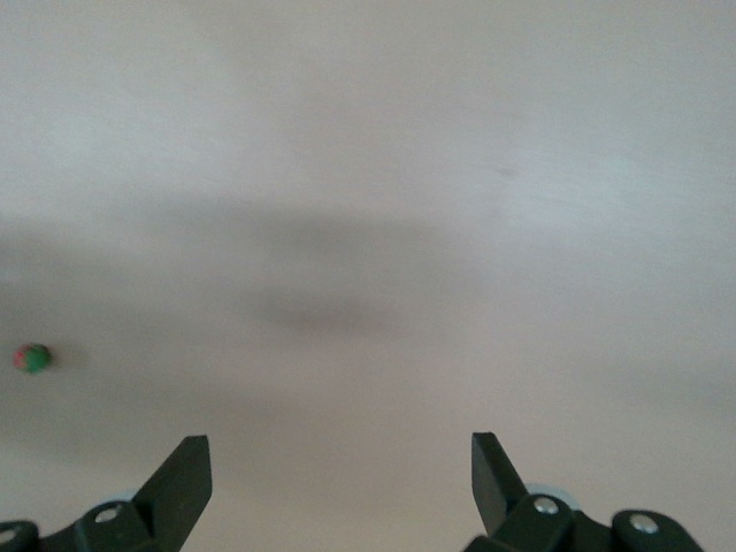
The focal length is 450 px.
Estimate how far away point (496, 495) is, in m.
0.117
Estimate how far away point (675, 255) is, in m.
0.384
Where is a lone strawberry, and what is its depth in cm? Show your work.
Position in the image: (32, 358)
Edge pixels: (32, 344), (32, 373)
Apparent size = 373 − 344 = 29 px
Real size ≈ 3.2 cm
Distance from the camera = focal length × real size ÷ apparent size = 450 × 3.2 ÷ 29 = 49.7 cm
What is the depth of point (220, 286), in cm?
45.5
